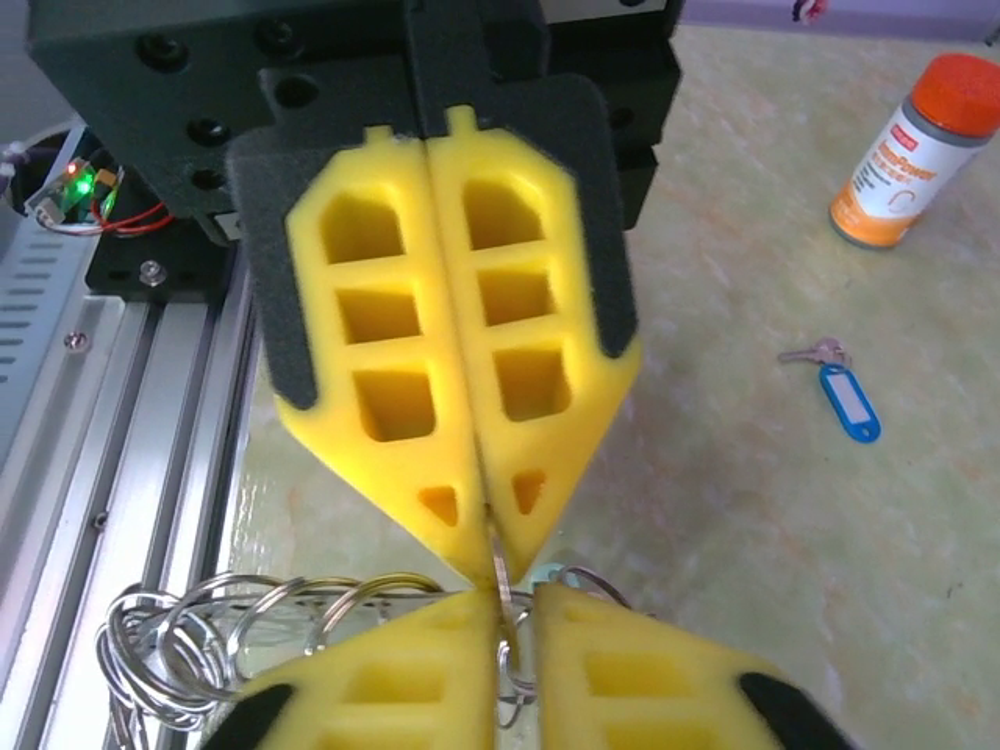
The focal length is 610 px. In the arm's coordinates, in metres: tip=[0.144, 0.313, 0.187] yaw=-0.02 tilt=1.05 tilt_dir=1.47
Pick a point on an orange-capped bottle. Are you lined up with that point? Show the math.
Orange-capped bottle: pixel (946, 121)
Where the gripper would land, going straight down: (515, 614)
Gap right in the image ≈ 0.255 m
Gap up in the image ≈ 0.279 m
Image right, in the arm's axes = (cos(yaw), sin(yaw)) = (cos(-0.02), sin(-0.02)) = (1.000, -0.020)
Image up, in the arm's axes = (-sin(yaw), cos(yaw)) = (0.020, 1.000)
Move = gap right × image right + gap up × image up = 0.255 × (1.000, -0.020) + 0.279 × (0.020, 1.000) = (0.261, 0.274) m
Goal = tip + move = (0.144, 0.313) + (0.261, 0.274) = (0.405, 0.587) m
Distance to move = √(0.261² + 0.274²) = 0.378 m
Lined up (within 0.02 m)? 0.378 ≥ 0.02, so no
